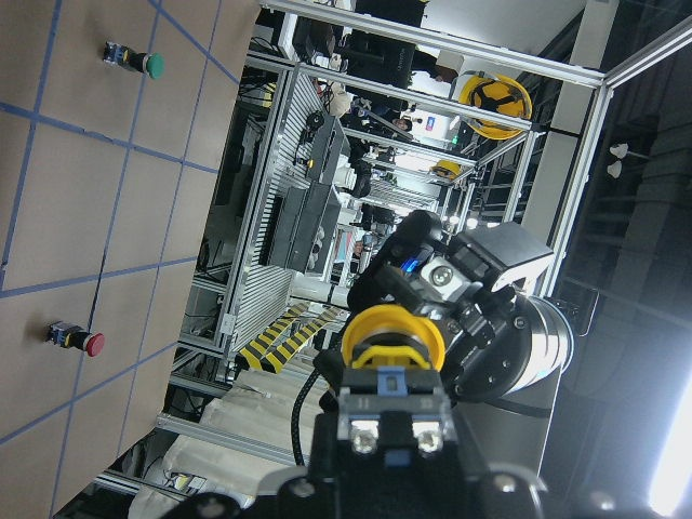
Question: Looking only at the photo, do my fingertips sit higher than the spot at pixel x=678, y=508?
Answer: yes

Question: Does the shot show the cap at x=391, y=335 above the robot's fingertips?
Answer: yes

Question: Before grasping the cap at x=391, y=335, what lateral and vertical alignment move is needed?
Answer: 0.4cm to the right, 2.6cm up

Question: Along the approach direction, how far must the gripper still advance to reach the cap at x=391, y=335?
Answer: 3.2cm

